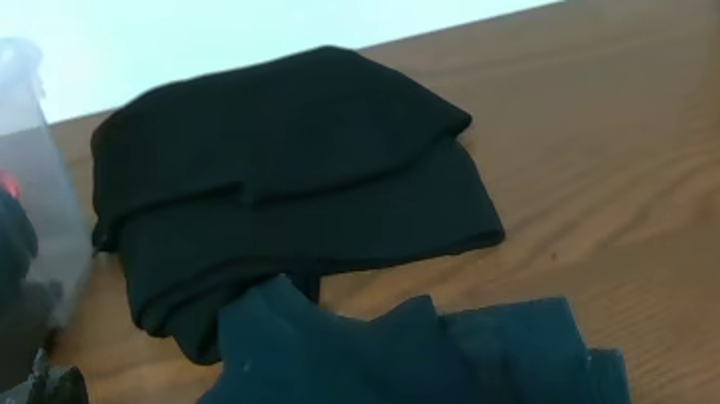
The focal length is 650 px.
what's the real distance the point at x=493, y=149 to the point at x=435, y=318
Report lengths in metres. 0.199 metres.
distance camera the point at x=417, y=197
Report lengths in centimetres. 38.3 centimetres.
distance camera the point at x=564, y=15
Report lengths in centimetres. 61.8 centimetres.
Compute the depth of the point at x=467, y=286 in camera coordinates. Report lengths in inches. 13.8 inches.
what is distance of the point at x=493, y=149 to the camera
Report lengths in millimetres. 450 millimetres.
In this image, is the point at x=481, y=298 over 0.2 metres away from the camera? Yes.
